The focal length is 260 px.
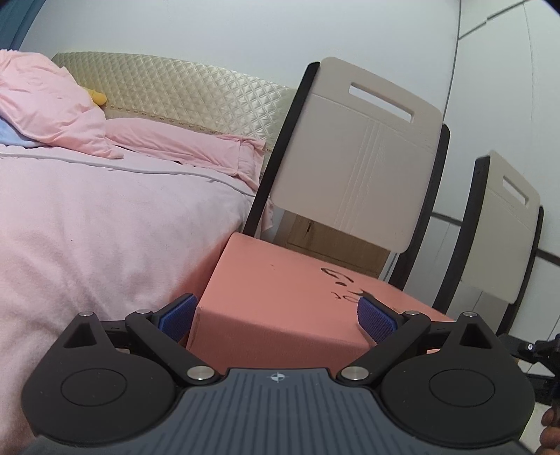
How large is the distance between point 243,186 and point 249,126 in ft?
2.025

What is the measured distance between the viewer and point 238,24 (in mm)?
1120

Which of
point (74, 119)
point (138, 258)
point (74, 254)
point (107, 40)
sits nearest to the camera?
point (74, 254)

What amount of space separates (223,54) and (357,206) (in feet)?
4.044

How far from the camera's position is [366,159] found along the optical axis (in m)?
0.468

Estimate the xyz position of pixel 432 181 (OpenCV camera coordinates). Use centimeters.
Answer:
(32.2, -11.1, 46.9)

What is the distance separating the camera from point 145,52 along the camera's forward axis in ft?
3.683

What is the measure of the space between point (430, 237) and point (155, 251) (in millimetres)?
1316

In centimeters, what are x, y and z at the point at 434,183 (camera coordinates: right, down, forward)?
(32.6, -10.7, 46.8)

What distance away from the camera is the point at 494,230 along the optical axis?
0.475 m

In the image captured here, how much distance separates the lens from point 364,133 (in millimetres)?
463

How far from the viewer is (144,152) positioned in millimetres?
767

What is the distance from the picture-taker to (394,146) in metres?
0.466

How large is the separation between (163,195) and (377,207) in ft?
1.240

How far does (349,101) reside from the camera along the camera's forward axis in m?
0.458

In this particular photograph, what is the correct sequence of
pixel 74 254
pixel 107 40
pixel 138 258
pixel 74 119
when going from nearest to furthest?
1. pixel 74 254
2. pixel 138 258
3. pixel 74 119
4. pixel 107 40

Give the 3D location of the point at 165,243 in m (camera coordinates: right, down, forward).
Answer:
(-0.094, 0.008, 0.206)

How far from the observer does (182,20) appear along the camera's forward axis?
43.14 inches

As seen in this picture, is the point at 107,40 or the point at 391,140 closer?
the point at 391,140

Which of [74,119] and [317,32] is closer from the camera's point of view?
[74,119]

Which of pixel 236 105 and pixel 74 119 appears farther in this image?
pixel 236 105

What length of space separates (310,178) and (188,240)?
29.2 centimetres

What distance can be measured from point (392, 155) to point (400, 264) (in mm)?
220
